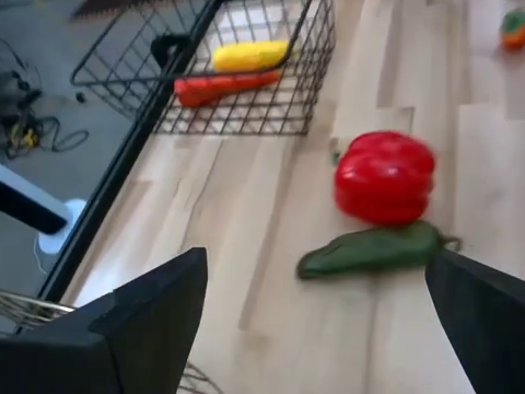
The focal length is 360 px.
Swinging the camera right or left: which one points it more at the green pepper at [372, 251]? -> right
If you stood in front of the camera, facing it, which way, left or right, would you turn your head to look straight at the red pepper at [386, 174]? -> left
